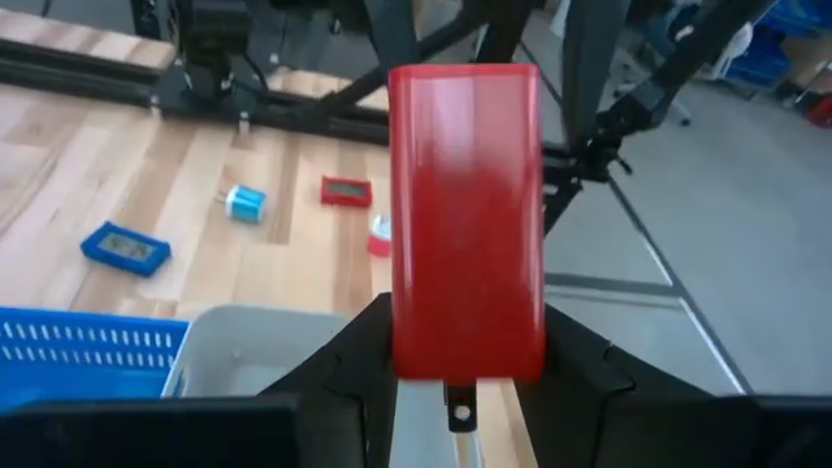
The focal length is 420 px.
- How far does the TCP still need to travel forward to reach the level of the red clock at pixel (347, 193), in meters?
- 0.412 meters.
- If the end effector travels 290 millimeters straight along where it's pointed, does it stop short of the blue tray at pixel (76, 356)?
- No.
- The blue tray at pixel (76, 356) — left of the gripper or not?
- Yes.
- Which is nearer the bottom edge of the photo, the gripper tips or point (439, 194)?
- The gripper tips.
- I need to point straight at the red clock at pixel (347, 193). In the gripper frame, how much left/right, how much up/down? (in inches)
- Left by 3.9 inches and down by 2.7 inches.
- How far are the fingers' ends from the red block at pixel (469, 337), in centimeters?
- 3.1 centimeters.
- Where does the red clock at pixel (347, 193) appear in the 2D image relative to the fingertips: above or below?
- Above.
